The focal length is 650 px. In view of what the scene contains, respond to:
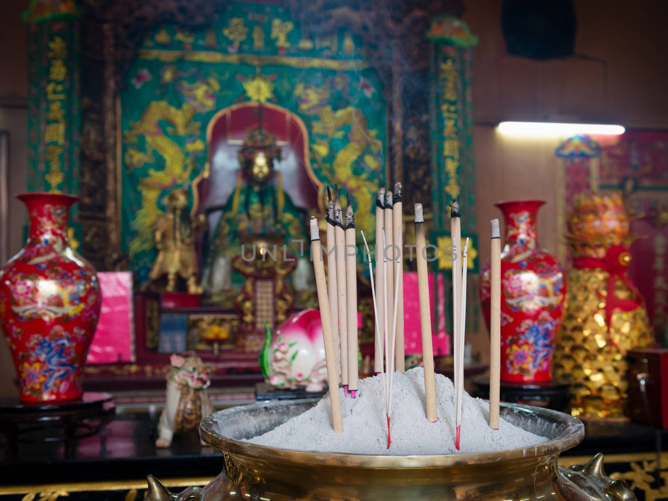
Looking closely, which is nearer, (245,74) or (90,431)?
(90,431)

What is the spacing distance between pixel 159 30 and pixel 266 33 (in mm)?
871

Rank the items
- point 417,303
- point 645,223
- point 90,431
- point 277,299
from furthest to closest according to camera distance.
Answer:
point 645,223 → point 277,299 → point 417,303 → point 90,431

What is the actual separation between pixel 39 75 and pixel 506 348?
4.08 metres

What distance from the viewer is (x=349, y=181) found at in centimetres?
552

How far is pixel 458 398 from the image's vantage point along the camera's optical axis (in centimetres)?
71

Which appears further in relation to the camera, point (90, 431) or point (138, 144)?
point (138, 144)

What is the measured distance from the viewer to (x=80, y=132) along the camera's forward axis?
480cm

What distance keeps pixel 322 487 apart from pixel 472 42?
16.4 ft

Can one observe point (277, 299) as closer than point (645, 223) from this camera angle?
Yes

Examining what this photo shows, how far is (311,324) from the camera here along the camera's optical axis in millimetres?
1937

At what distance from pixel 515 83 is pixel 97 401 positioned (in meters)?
4.74

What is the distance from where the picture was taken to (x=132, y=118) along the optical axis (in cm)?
530

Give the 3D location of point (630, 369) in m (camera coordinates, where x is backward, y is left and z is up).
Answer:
(-1.93, -0.88, -0.36)

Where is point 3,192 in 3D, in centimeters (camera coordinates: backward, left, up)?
(-496, 248, 43)

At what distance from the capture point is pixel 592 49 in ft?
19.0

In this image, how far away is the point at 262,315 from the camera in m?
4.71

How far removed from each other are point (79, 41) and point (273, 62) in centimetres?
151

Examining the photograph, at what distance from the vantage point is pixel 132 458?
159 centimetres

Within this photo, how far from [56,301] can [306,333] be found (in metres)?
0.71

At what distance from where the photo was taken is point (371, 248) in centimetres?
456

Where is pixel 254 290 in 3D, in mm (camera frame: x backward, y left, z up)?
(-4744, 578, -290)

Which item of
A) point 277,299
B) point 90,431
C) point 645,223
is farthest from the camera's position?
point 645,223
